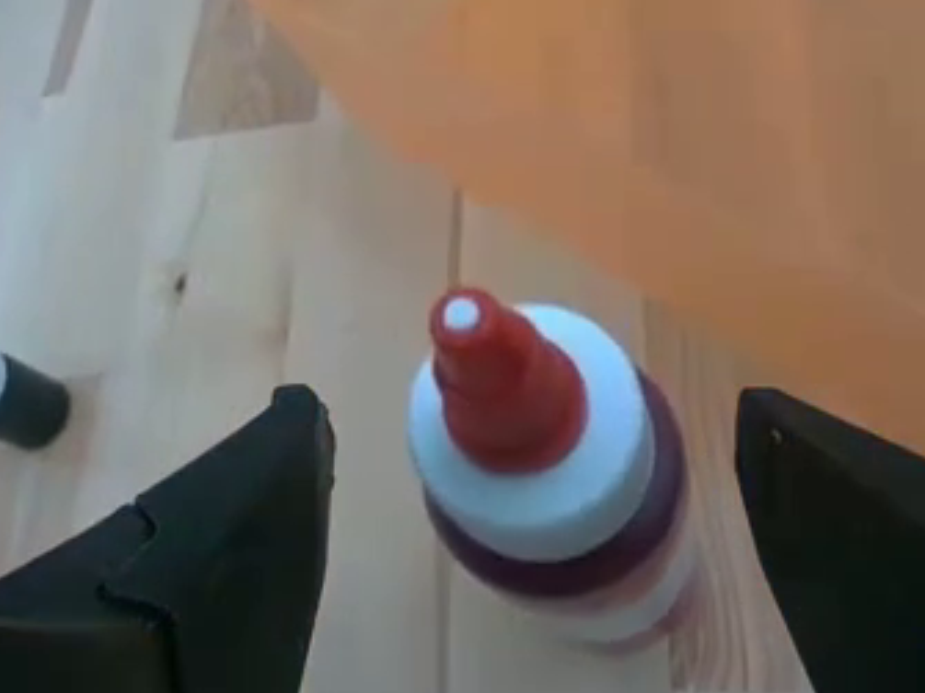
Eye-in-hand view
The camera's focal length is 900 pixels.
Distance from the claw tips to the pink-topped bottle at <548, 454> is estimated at 0.02 metres.
